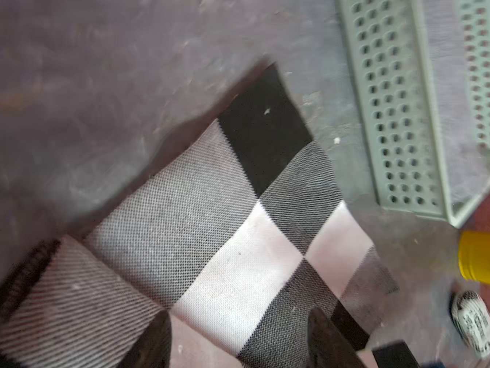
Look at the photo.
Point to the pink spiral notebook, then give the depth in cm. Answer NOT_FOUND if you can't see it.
NOT_FOUND
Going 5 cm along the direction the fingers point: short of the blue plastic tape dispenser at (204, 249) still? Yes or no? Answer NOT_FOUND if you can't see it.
NOT_FOUND
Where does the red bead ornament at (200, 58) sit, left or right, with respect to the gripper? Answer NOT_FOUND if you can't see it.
NOT_FOUND
